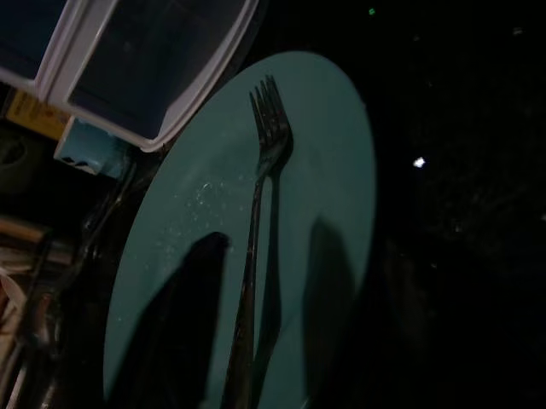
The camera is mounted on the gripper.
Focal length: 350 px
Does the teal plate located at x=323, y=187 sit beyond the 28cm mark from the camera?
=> No
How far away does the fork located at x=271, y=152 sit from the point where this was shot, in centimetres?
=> 17.1
